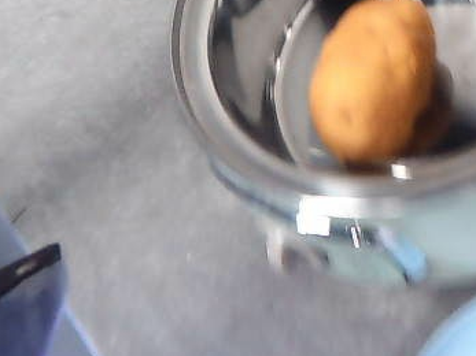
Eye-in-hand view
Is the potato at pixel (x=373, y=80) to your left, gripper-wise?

No

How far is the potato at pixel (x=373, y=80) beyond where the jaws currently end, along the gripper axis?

187 mm

